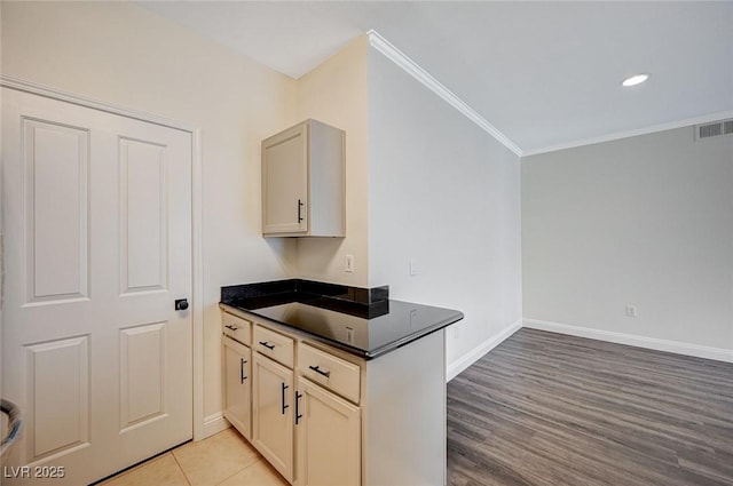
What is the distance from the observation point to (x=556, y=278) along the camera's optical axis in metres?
4.30

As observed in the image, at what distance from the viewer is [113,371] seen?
1.69 m

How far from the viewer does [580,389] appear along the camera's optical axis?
2648mm

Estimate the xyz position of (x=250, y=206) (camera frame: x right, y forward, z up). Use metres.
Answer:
(-0.89, 2.26, 0.28)

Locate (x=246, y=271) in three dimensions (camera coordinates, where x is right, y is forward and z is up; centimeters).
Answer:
(-91, 224, -22)

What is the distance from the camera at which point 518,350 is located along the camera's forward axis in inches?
140

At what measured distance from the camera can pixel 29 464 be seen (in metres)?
1.45

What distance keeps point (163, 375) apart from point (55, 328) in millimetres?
611

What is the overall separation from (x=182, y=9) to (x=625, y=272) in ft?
17.2

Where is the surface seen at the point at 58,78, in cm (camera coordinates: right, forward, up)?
(-159, 153, 85)

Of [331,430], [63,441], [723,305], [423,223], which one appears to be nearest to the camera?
[331,430]

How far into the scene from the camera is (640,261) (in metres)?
3.72

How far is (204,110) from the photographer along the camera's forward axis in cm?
203

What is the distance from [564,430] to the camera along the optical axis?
6.81 ft

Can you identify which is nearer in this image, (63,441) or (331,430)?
(331,430)

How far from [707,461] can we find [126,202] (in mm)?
3800

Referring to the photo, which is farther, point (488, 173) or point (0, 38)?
point (488, 173)

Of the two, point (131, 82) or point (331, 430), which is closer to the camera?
point (331, 430)

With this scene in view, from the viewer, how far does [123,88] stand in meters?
1.72

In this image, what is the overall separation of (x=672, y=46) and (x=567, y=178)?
222cm

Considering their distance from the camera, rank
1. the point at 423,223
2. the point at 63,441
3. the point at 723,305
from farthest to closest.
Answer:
the point at 723,305, the point at 423,223, the point at 63,441

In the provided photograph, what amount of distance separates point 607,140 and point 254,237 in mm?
4559

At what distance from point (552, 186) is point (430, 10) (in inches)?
137
